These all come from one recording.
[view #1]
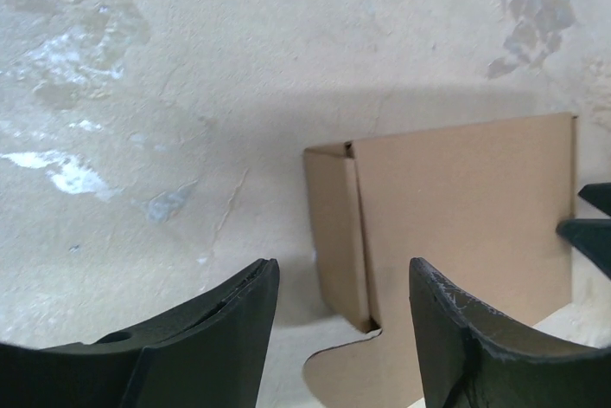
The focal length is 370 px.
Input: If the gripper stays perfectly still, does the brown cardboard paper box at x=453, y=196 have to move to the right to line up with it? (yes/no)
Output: no
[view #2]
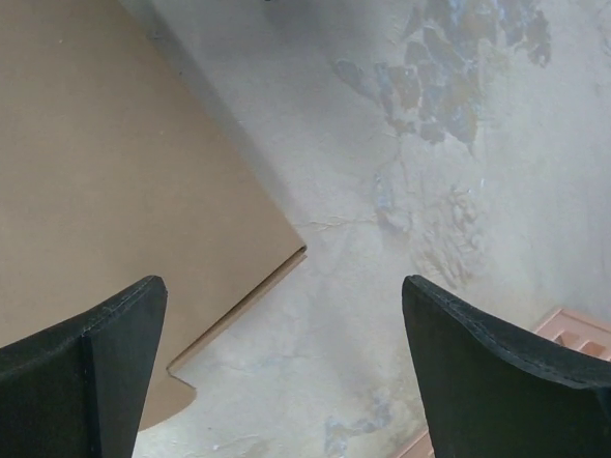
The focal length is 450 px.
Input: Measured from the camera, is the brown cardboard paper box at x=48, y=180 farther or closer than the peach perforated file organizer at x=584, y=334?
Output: closer
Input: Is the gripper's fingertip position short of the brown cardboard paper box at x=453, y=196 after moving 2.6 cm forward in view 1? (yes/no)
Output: yes
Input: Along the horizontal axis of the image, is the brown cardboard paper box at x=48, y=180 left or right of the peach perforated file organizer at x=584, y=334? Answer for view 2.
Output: left
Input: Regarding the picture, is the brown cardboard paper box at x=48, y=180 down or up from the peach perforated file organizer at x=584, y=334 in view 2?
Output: up
